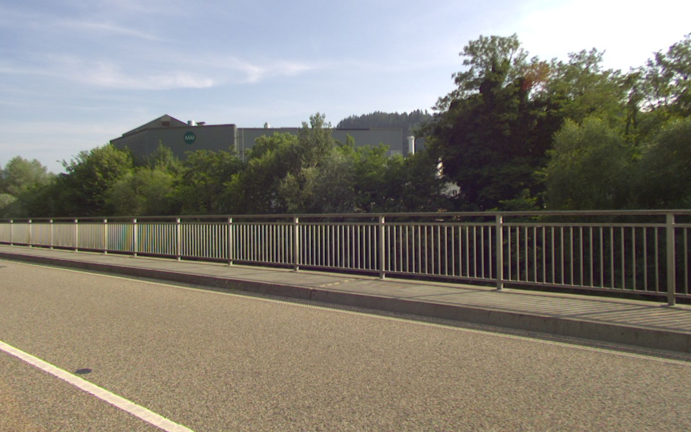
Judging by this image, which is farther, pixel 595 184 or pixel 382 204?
pixel 382 204

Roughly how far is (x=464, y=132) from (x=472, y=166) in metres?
3.34

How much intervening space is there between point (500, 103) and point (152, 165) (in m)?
51.6

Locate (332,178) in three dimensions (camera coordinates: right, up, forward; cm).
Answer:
(-101, 290, 3850)

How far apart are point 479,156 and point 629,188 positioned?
35.5 feet

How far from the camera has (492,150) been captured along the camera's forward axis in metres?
36.7

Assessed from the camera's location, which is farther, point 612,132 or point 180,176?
point 180,176

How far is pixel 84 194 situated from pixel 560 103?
215ft

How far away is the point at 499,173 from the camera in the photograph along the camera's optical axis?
3431 cm

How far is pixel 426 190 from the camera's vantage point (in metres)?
35.3

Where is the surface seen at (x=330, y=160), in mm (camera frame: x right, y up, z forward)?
(-1397, 5015, 45365)

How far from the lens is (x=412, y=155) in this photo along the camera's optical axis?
140ft

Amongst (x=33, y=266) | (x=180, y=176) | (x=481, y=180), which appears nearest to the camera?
(x=33, y=266)

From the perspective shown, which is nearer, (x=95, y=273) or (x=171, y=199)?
(x=95, y=273)

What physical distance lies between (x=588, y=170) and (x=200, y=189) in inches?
1448

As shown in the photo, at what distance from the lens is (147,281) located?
10853 millimetres

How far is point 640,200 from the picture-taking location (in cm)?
2680

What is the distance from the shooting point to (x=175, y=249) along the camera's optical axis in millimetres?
13485

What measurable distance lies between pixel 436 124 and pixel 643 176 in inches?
640

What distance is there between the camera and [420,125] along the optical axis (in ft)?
134

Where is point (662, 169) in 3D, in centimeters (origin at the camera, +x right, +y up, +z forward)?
(1694, 243, 2673)

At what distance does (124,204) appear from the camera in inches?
2401

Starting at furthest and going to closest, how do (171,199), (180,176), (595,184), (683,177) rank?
(180,176) > (171,199) > (595,184) > (683,177)
